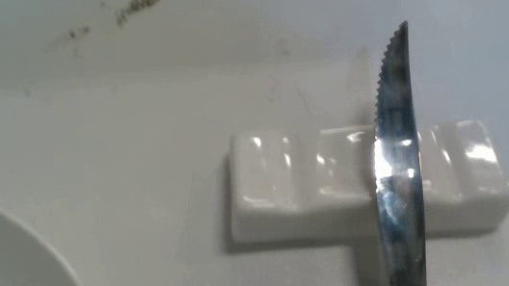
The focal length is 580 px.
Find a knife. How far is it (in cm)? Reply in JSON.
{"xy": [398, 183], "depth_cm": 19.8}
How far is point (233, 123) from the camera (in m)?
0.24
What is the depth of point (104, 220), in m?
0.22
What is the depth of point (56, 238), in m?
0.21
